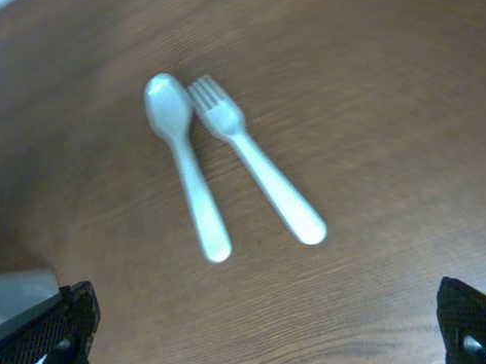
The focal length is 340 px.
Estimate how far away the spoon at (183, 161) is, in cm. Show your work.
Real size ≈ 16.1 cm
Edge pixels: (158, 74), (212, 261)
Size in pixels = √((212 − 158)² + (261 − 74)²) = 195 px
Distance = focal length × real size ÷ size in pixels = 340 × 16.1 ÷ 195 = 28.1 cm
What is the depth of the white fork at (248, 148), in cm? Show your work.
Real size ≈ 16.7 cm
Edge pixels: (195, 83), (322, 239)
Size in pixels = √((322 − 195)² + (239 − 83)²) = 201 px
Distance = focal length × real size ÷ size in pixels = 340 × 16.7 ÷ 201 = 28.2 cm
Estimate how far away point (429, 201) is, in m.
0.247
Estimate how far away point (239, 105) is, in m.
0.279
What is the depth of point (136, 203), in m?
0.287
